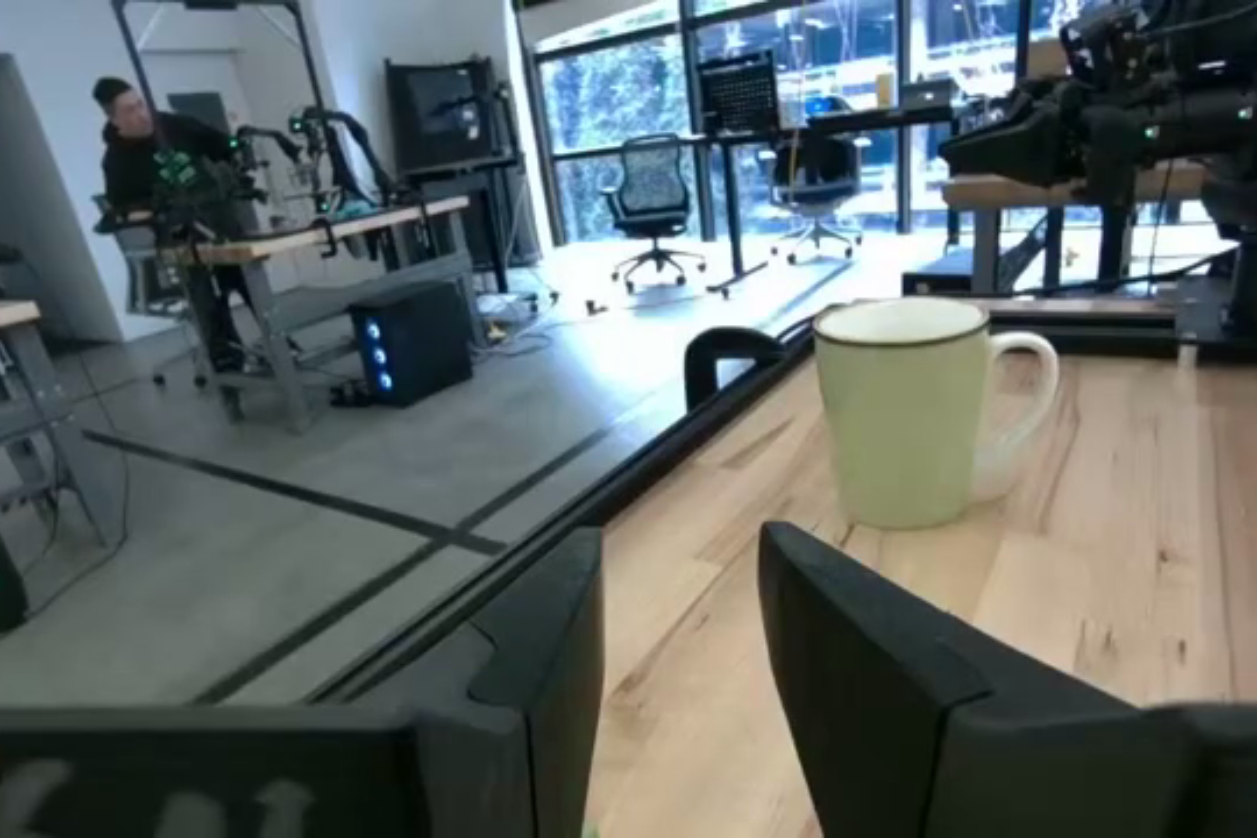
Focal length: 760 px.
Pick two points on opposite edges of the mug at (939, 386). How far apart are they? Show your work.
True size ≈ 12.8 cm
Edges: (929, 299), (956, 516)
Apparent size = √((956 - 929)² + (516 - 299)²) = 219 px
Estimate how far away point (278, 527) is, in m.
2.46
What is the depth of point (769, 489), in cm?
51.3
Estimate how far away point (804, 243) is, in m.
5.13
